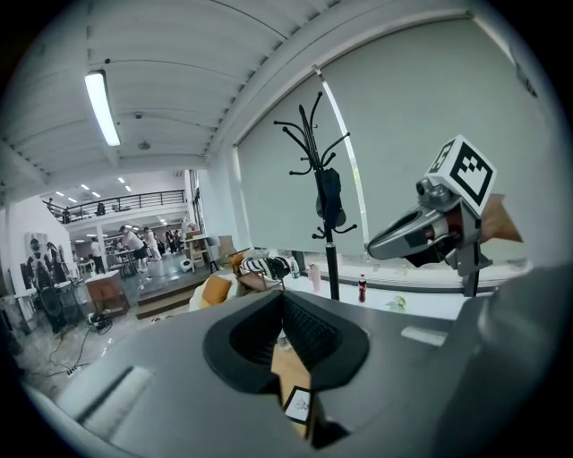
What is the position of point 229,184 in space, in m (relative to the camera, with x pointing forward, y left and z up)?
(2.123, 0.924, 0.702)

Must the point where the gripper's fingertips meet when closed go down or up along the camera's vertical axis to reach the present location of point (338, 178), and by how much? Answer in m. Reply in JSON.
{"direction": "up", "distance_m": 0.277}

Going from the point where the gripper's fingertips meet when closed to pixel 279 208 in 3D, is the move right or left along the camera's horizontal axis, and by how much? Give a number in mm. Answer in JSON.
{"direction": "left", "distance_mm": 71}

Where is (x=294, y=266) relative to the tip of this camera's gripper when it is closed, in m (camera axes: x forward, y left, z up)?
(1.326, -0.092, -0.378)

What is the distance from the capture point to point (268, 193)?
1745 mm

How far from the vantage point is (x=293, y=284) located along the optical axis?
4.950ft

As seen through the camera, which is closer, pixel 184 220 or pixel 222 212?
pixel 222 212

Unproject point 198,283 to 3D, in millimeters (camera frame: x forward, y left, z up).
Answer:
(2323, 1726, -1132)

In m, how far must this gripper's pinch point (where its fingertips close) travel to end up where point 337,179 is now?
0.589

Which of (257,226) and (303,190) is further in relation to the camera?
(257,226)

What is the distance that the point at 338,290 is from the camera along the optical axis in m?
0.675

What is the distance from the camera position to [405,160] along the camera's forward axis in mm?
694

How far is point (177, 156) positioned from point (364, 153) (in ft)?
11.350

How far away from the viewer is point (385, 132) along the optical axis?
732 millimetres

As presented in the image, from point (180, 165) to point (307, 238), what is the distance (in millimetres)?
3107

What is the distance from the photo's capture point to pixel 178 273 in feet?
9.353

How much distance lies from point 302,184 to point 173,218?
6.256m

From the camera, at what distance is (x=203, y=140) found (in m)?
2.194

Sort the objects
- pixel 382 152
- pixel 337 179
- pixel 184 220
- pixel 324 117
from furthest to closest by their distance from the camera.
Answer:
pixel 184 220 → pixel 324 117 → pixel 382 152 → pixel 337 179

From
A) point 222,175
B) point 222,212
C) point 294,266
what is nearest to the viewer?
point 294,266

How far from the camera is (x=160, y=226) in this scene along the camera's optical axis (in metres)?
4.582

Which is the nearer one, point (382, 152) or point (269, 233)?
point (382, 152)

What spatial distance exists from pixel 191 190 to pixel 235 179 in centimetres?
465.5

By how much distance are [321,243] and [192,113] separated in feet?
8.333

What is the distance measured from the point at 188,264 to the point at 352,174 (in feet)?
12.956

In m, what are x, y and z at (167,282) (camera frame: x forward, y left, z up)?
(2.335, 2.602, -1.243)

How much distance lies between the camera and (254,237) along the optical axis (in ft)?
7.189
